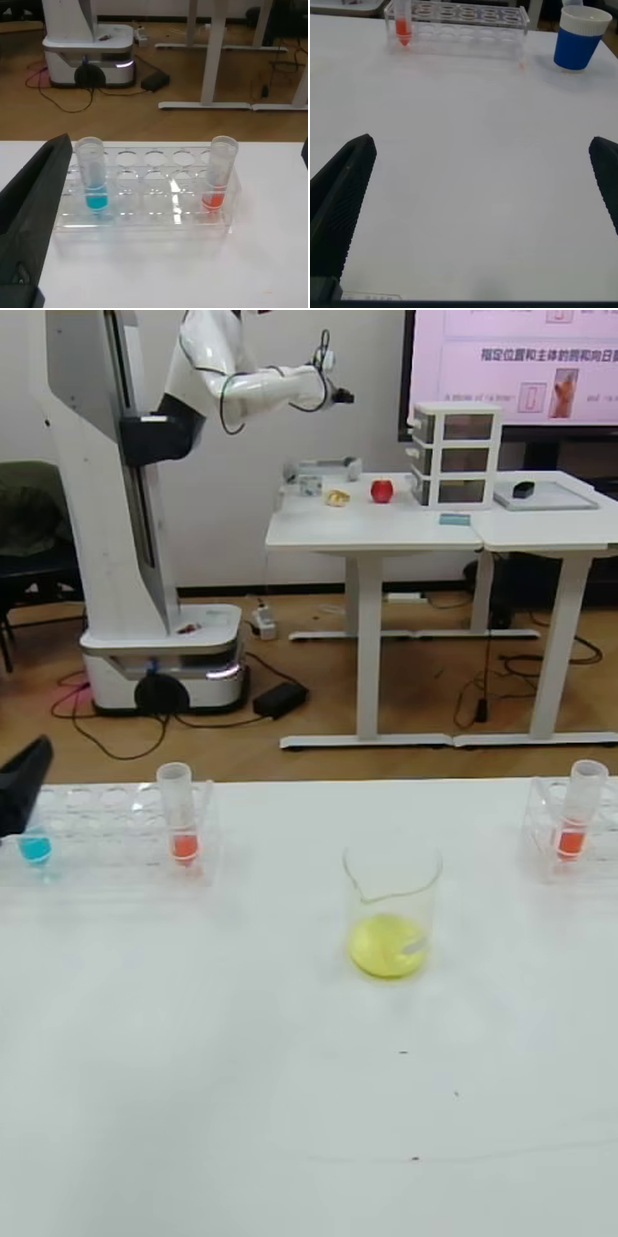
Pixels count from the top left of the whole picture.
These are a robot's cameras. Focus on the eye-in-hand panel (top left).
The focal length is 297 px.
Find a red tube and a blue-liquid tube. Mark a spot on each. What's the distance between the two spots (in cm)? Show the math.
Red tube: at (220, 174), depth ≈ 33.8 cm
Blue-liquid tube: at (93, 176), depth ≈ 33.2 cm
Gap in the image plane ≈ 14.3 cm
Depth gap = 33.8 − 33.2 = 0.6 cm
Distance = √(gap in the image plane² + depth gap²) = √(14.3² + 0.6²) = 14.3 cm
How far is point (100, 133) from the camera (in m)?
1.661
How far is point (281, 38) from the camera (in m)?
2.889
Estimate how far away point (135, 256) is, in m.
0.353
